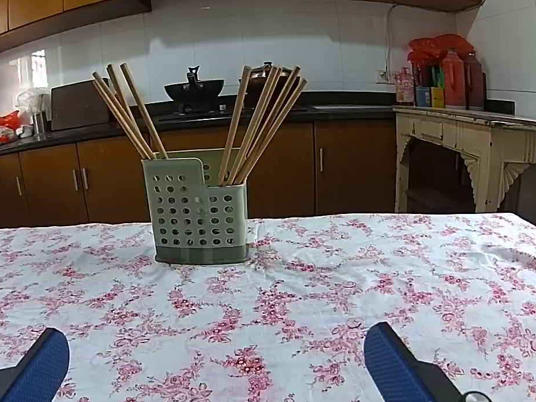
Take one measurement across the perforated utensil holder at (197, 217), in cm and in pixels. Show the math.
Real span ≈ 13.0 cm
Edges: (150, 211), (246, 204)
Span in the image = sqrt((246 - 150)^2 + (211 - 204)^2) = 96 px
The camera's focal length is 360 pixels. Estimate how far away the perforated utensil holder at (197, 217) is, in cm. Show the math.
Depth = focal length * real span / span in the image = 360 * 13.0 / 96 = 48.8 cm
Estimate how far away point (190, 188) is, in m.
0.446
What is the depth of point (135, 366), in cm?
29.1
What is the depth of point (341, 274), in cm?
42.1
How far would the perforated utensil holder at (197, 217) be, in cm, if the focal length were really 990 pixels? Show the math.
Depth = focal length * real span / span in the image = 990 * 13.0 / 96 = 134.1 cm
